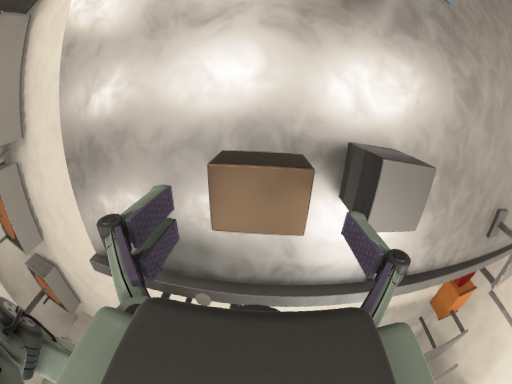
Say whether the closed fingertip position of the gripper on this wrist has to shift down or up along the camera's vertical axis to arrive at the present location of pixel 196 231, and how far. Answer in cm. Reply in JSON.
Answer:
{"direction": "down", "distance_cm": 4.4}

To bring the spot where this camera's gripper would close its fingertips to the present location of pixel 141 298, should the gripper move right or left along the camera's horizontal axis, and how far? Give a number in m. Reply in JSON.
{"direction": "left", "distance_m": 0.034}

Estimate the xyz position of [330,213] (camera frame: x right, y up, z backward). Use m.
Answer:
(0.110, -0.032, -0.275)

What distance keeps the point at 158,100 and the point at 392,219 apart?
1.045 feet

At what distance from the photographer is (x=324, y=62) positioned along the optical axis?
0.639 feet

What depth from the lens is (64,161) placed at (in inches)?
46.36

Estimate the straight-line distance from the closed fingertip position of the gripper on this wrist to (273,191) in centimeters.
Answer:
2.7

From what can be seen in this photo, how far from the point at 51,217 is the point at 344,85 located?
2.964 m

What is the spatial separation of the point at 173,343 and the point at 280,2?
11.61 inches

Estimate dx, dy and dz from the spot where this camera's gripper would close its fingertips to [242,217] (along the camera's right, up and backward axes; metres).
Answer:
(-0.013, -0.002, -0.026)

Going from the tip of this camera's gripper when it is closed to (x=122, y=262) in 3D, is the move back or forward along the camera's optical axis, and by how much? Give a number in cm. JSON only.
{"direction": "back", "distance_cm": 7.6}

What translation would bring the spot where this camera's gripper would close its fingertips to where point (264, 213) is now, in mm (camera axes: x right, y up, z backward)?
(4, 2, -24)

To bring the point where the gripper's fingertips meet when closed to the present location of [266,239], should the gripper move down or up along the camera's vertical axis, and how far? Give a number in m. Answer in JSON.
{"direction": "down", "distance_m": 0.055}

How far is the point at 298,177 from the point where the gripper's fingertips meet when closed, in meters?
0.042

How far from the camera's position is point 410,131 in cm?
21.7

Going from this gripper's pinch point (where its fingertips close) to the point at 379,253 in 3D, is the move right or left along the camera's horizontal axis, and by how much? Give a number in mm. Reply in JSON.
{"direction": "right", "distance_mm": 61}

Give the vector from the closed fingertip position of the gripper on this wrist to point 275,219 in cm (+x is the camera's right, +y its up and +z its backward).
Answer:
(1.3, -0.3, -2.5)

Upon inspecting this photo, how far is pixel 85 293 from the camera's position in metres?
2.097

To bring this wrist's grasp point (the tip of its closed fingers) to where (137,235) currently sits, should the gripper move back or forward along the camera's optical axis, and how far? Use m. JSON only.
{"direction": "back", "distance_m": 0.045}

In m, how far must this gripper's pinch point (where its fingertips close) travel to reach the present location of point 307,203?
0.043
